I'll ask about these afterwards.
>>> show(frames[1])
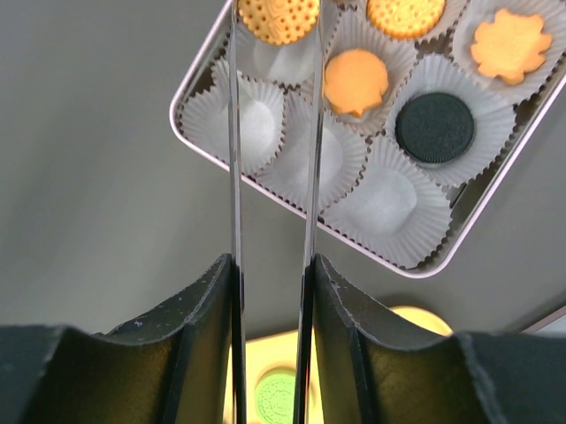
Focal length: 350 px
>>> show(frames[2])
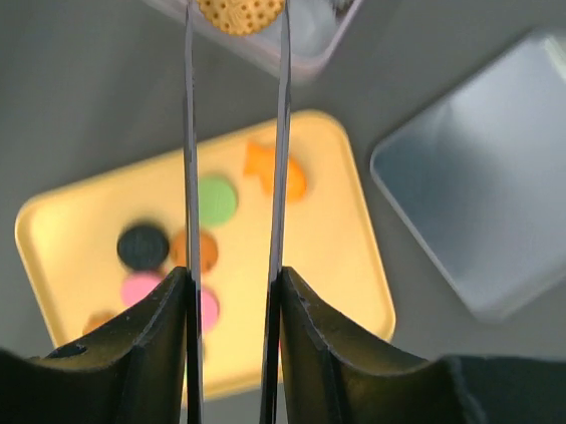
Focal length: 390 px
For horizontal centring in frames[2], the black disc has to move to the right.
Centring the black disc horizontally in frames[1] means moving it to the left.
